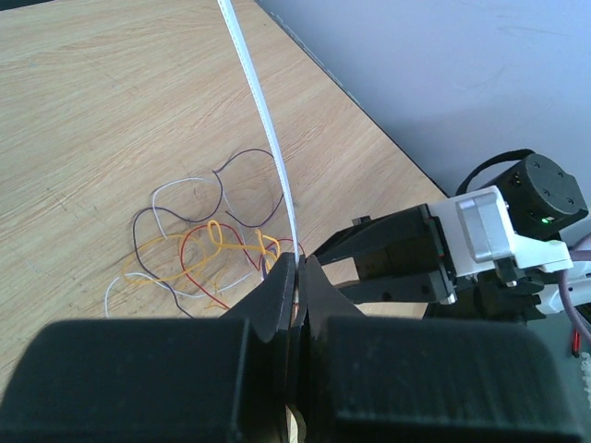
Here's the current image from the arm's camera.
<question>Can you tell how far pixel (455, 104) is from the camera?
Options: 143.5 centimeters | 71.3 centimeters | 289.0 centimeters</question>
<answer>71.3 centimeters</answer>
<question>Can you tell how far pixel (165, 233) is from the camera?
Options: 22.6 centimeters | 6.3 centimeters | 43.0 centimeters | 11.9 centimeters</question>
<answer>43.0 centimeters</answer>
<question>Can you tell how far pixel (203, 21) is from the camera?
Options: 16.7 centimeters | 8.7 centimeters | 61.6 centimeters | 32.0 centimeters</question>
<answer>61.6 centimeters</answer>
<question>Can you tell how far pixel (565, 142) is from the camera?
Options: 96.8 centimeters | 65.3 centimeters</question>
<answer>65.3 centimeters</answer>
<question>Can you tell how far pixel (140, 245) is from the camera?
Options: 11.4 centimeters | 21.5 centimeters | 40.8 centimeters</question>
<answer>40.8 centimeters</answer>
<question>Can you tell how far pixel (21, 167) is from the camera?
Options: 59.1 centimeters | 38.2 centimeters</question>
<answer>38.2 centimeters</answer>
